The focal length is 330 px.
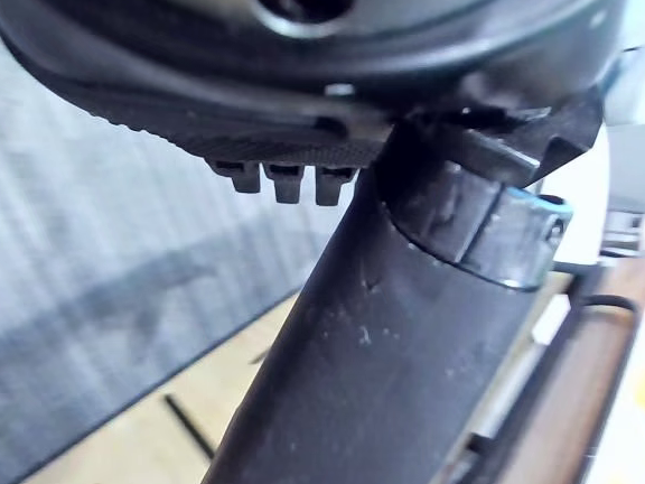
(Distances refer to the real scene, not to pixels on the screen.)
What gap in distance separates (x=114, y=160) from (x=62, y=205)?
10.9 cm

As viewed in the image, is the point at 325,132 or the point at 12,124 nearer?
the point at 325,132

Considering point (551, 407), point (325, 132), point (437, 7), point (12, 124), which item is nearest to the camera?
point (437, 7)

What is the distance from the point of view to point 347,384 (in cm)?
6.1

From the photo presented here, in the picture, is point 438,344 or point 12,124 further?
point 12,124

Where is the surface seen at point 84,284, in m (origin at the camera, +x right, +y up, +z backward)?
(-0.405, -0.072, -0.570)

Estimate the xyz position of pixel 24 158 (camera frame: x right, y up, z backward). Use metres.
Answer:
(-0.448, 0.125, -0.503)

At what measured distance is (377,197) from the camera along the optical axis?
6.2cm

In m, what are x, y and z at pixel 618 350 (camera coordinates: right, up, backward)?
(0.334, -0.122, -0.368)

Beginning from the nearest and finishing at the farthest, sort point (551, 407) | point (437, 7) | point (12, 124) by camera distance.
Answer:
point (437, 7) → point (551, 407) → point (12, 124)

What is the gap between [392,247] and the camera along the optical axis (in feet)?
0.197

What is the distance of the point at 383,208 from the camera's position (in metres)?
0.061

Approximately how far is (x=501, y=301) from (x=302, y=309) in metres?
0.037

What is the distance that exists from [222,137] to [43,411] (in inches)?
28.23

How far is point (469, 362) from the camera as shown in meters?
0.060

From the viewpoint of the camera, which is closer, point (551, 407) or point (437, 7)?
point (437, 7)

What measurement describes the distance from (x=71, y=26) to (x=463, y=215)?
0.215 feet

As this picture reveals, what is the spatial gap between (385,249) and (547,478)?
354mm

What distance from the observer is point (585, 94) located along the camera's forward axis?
62 millimetres

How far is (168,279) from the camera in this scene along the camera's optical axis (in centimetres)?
65.6

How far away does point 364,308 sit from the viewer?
0.200ft

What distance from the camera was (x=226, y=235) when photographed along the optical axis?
2.373ft
